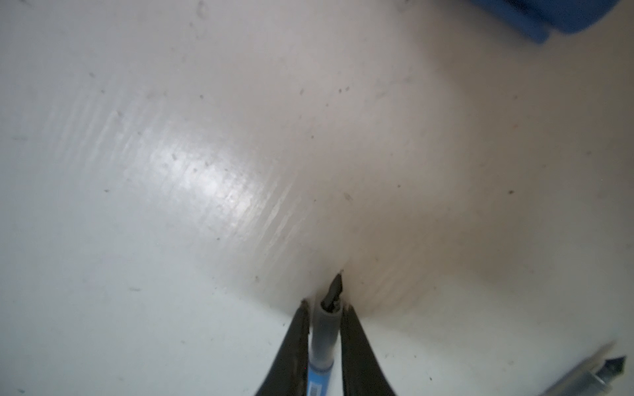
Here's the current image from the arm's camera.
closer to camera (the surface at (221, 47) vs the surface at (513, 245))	the surface at (221, 47)
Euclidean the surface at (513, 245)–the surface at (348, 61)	91 millimetres
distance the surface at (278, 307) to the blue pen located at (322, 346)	24 millimetres
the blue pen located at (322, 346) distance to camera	93 millimetres
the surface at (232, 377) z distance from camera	109 millimetres
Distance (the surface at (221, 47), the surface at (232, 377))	132 millimetres
